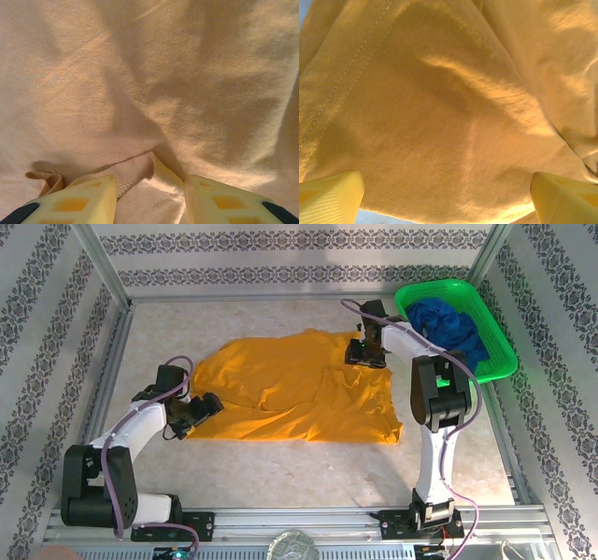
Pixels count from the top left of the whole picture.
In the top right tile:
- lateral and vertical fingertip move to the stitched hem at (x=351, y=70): left by 0.05 metres, then up by 0.05 metres
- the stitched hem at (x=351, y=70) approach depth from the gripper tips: 0.03 metres
